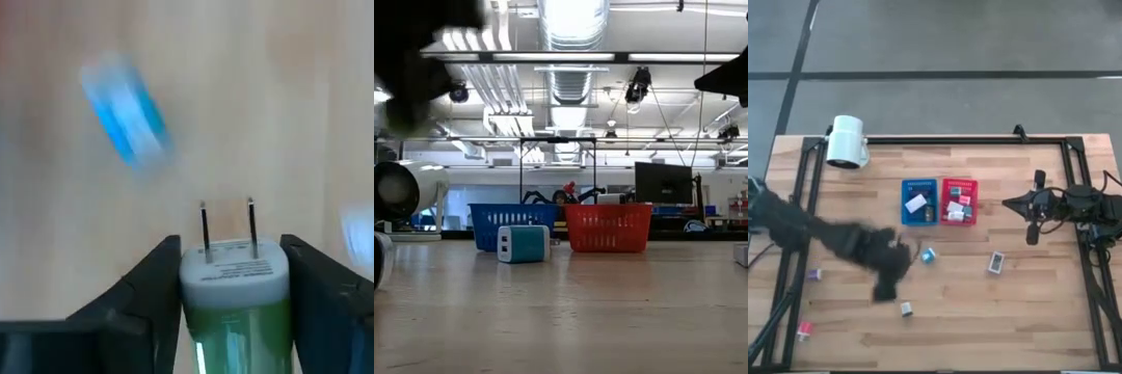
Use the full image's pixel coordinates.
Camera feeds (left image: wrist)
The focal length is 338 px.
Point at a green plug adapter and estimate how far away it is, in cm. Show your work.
Position in the image: (234, 301)
Edges: (181, 288), (289, 284)
Apparent size = √((289 - 181)² + (288 - 284)²) = 108 px
Actual size ≈ 2.6 cm
Depth = focal length · actual size / apparent size = 338 · 2.6 / 108 = 8.1 cm
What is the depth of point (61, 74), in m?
0.21
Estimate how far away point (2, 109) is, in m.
0.20
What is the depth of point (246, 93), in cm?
20.9
